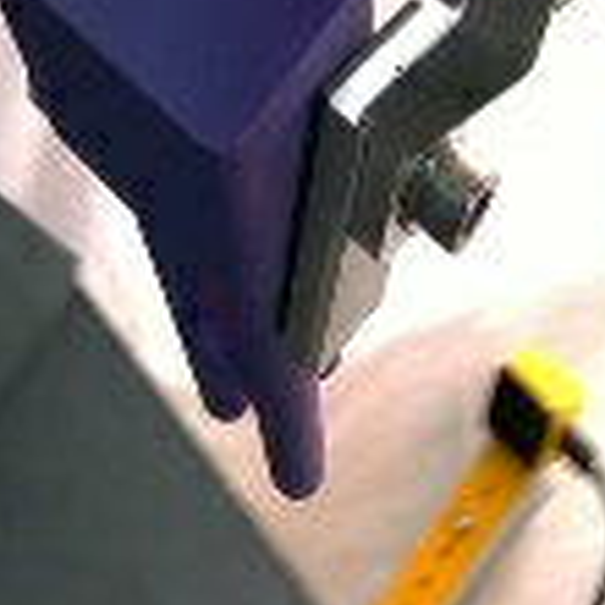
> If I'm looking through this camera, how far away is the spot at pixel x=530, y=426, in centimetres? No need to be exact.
55
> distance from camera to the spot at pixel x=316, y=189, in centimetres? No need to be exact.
12
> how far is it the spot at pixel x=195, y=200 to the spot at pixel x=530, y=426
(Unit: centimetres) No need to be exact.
46
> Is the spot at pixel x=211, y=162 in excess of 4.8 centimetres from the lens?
Yes
